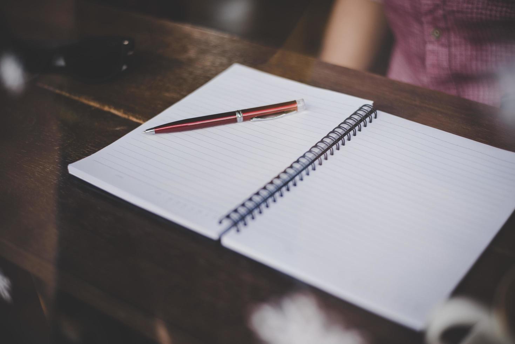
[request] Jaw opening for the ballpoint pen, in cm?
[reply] Probably around 0.9 cm.
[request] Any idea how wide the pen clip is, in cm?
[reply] Maybe 0.5 cm.
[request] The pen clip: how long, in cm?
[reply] 4.0 cm.
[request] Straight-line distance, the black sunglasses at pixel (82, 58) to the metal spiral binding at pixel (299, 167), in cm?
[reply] I'd say 25.9 cm.
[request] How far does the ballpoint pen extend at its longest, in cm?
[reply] I'd put the ballpoint pen at 13.9 cm.
